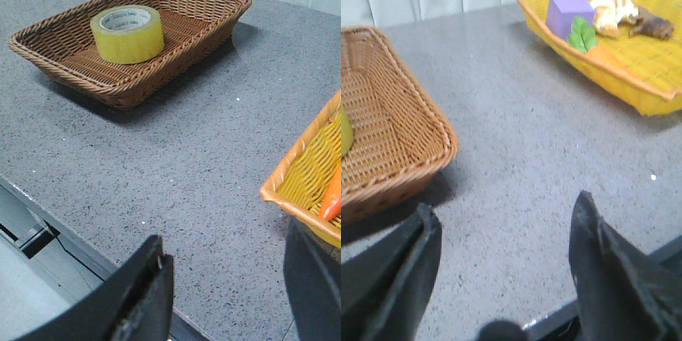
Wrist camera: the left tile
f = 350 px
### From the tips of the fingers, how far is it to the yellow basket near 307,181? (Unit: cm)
Something like 25.8 cm.

